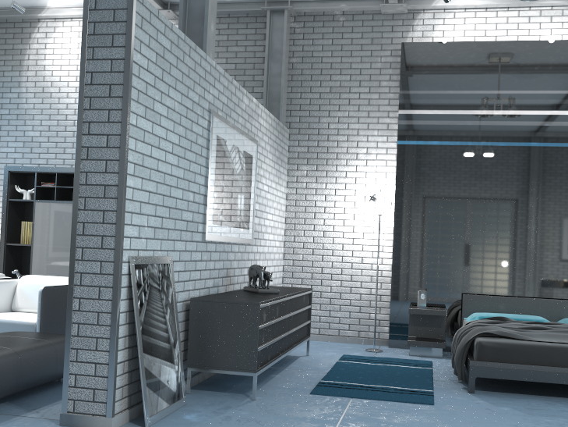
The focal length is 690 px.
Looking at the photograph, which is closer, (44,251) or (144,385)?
(144,385)

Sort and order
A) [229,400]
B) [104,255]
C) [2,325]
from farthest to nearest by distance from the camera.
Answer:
[2,325]
[229,400]
[104,255]

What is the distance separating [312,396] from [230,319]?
837 mm

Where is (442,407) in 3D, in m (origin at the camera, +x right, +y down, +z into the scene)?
(1.12, 1.37, 4.84)

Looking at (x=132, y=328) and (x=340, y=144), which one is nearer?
(x=132, y=328)

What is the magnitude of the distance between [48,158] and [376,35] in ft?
14.6

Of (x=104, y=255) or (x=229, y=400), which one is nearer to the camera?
(x=104, y=255)

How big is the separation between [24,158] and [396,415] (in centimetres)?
648

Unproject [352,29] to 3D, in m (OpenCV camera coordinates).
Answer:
(0.82, -2.19, 8.29)

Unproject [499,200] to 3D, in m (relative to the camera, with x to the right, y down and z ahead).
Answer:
(2.40, -0.15, 7.67)

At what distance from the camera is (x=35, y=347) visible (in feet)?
15.2

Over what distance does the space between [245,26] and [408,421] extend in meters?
5.67

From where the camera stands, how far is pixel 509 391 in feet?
18.2

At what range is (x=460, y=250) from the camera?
7723mm

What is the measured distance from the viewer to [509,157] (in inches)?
302

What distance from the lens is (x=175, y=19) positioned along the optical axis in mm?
8757

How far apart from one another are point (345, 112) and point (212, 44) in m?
3.05

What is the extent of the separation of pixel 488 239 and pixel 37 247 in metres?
5.28

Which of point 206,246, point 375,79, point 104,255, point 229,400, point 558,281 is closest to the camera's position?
point 104,255

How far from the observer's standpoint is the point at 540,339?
5.54 metres

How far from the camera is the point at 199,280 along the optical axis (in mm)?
5268

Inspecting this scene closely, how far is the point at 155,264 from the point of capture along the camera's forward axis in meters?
4.37

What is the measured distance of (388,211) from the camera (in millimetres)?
7555
